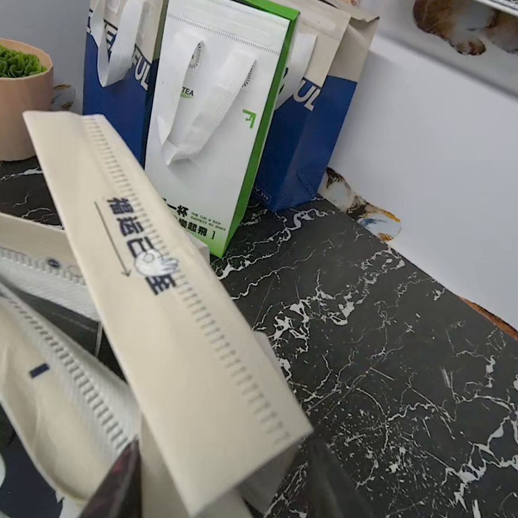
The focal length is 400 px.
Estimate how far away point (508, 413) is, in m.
0.445
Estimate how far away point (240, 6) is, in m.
0.375
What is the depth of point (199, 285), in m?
0.097
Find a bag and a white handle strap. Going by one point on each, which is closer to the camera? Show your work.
Bag: pixel (228, 32), depth ≈ 38.5 cm
White handle strap: pixel (302, 66), depth ≈ 52.3 cm
Compare the depths: 38.5 < 52.3
Answer: bag
